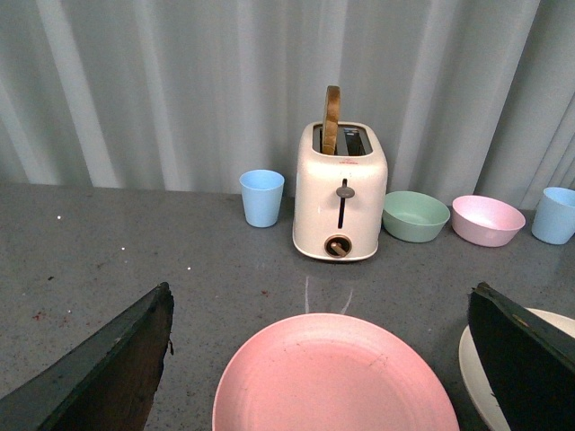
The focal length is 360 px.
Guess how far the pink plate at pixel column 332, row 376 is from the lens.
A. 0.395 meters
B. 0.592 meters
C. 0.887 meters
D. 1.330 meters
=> A
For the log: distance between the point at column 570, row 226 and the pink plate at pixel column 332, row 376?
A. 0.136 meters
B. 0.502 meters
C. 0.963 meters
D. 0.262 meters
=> B
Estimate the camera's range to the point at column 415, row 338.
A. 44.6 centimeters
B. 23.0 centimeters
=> A
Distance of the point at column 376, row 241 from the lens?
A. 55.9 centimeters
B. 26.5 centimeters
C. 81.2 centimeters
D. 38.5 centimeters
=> A
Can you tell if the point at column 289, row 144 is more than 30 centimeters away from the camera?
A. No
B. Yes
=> B
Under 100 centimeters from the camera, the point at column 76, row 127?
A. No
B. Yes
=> B
